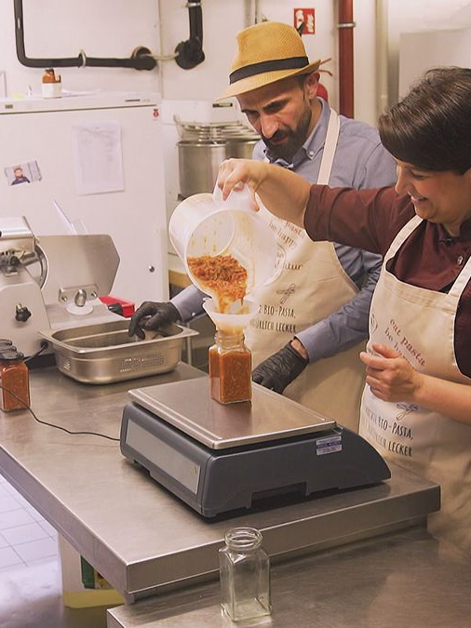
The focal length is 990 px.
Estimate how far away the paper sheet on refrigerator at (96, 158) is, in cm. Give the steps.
Endpoints: (99, 123), (99, 194)
Real span ~ 34.8 cm
Span in the image = 194 - 123 = 71 px
Depth = focal length * real span / span in the image = 990 * 34.8 / 71 = 485.2 cm
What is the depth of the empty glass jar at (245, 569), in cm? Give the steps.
Endpoints: (243, 527), (246, 623)
Real span ~ 14.2 cm
Span in the image = sqrt((246 - 243)**2 + (623 - 527)**2) = 96 px
Depth = focal length * real span / span in the image = 990 * 14.2 / 96 = 146.4 cm
